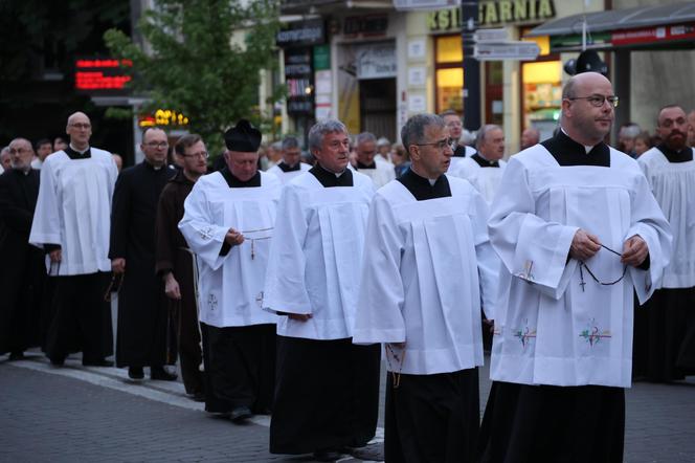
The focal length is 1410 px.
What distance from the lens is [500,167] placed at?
14.2 metres

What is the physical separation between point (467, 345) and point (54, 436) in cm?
355

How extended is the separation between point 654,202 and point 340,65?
87.2ft

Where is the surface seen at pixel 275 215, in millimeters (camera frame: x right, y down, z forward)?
(-511, -116, 10031)

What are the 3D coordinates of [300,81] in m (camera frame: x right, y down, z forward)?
(-1.15, -3.70, 34.69)

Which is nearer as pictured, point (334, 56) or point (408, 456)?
point (408, 456)

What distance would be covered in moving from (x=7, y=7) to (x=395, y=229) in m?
28.6

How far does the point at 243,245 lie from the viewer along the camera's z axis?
10422 millimetres

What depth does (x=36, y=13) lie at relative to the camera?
34188 mm

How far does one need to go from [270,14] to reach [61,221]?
1106 centimetres

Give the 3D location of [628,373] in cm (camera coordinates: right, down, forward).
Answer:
(135, 68, 674)

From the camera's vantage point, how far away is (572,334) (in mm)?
6691

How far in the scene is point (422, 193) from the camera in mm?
7684

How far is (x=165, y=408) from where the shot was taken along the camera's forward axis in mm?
10883

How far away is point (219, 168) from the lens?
1221 cm

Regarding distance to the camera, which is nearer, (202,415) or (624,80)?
(202,415)

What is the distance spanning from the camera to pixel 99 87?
89.8 ft

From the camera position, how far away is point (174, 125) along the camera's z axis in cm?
2398

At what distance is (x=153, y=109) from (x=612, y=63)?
7993 millimetres

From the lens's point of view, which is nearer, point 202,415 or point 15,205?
point 202,415

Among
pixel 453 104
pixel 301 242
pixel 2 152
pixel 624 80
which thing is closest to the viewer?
pixel 301 242

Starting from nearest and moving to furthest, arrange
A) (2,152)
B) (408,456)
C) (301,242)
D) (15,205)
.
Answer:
(408,456) → (301,242) → (15,205) → (2,152)

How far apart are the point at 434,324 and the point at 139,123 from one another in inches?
712
